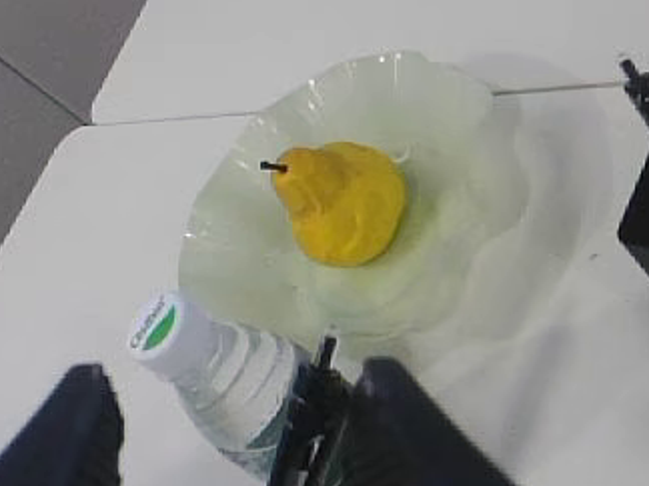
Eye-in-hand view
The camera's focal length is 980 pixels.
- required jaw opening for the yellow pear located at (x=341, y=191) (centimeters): 7.0
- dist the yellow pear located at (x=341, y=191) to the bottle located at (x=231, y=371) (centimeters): 18.1
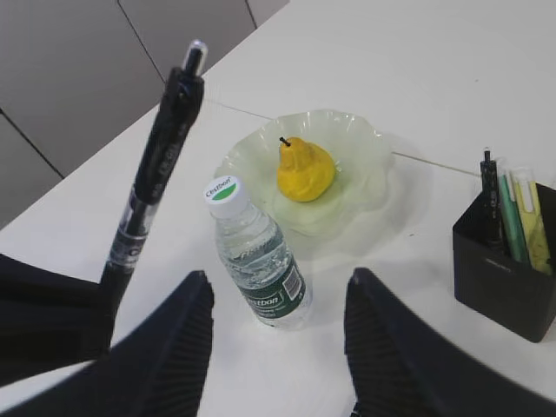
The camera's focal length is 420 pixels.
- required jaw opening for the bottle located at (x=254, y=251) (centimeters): 5.4
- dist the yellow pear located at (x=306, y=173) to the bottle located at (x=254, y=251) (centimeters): 17.6
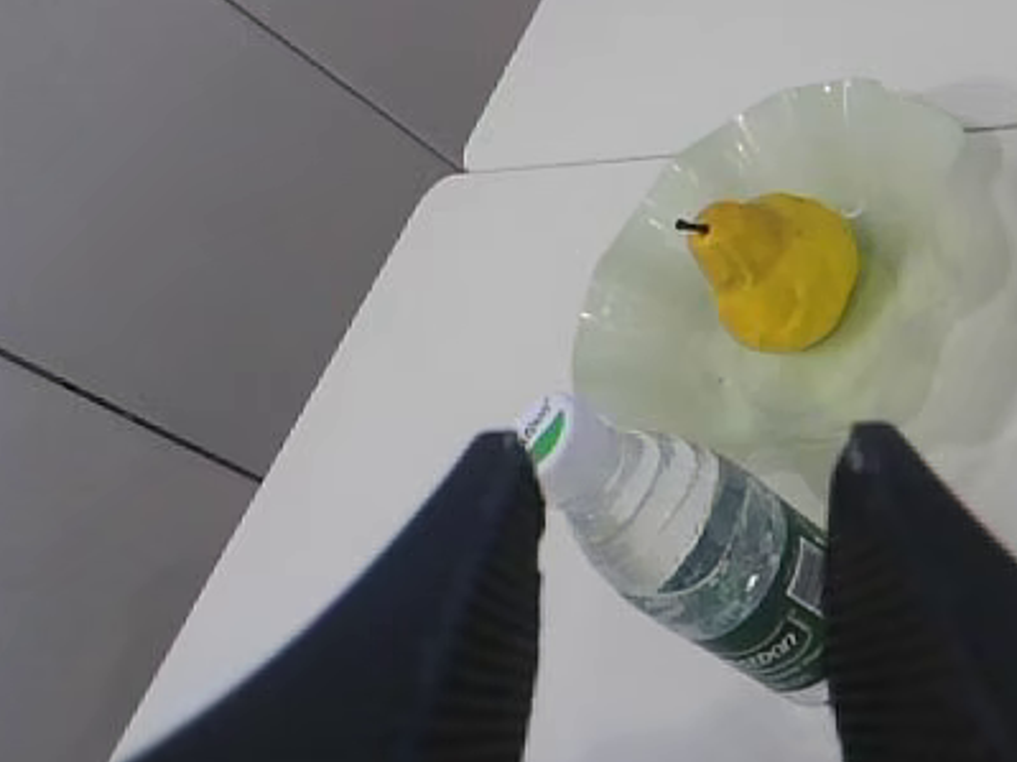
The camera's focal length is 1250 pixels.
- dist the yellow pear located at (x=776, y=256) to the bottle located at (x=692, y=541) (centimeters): 17.8
